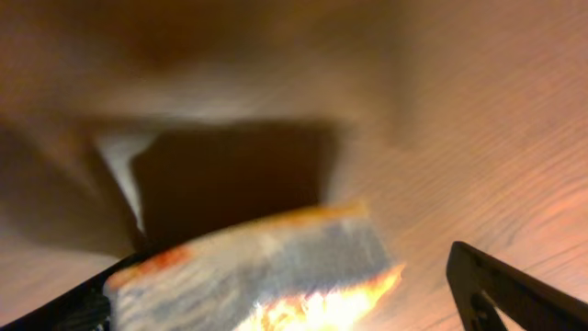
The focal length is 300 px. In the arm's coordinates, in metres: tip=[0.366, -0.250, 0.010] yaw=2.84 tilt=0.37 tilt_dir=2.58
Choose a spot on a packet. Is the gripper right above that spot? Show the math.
Packet: pixel (266, 267)
Where the gripper would land: (290, 273)
Gap right in the image ≈ -0.007 m
Gap up in the image ≈ 0.001 m
Image right, in the arm's axes = (cos(yaw), sin(yaw)) = (cos(2.84), sin(2.84)) = (-0.955, 0.297)
Image up, in the arm's axes = (-sin(yaw), cos(yaw)) = (-0.297, -0.955)
Move = gap right × image right + gap up × image up = -0.007 × (-0.955, 0.297) + 0.001 × (-0.297, -0.955) = (0.006, -0.003) m
Goal = tip + move = (0.366, -0.250) + (0.006, -0.003) = (0.372, -0.253) m
Distance to move = √(0.006² + (-0.003)²) = 0.007 m
Lined up (within 0.02 m)? 0.007 < 0.02, so yes
